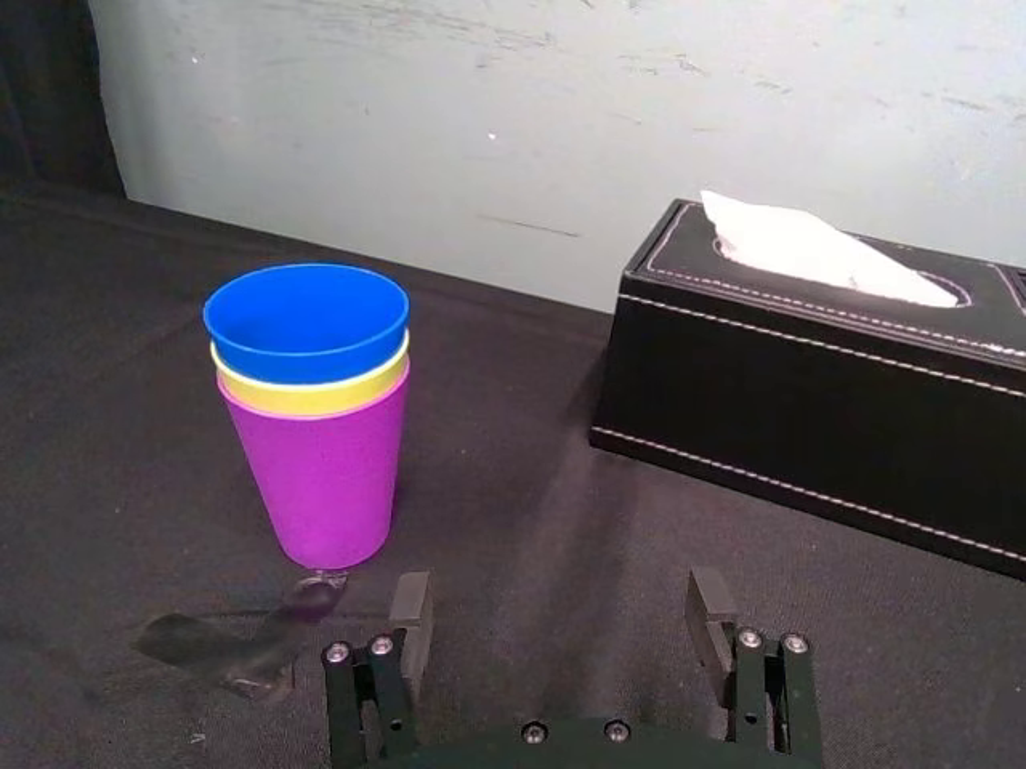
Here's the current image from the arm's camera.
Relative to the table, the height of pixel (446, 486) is 0 mm.
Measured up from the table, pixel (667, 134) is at 76 mm.
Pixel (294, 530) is 23 mm above the table.
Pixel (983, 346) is 96 mm above the table.
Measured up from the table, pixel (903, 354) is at 90 mm.
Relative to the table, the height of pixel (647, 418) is 26 mm.
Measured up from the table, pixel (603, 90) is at 105 mm.
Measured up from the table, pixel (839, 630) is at 0 mm.
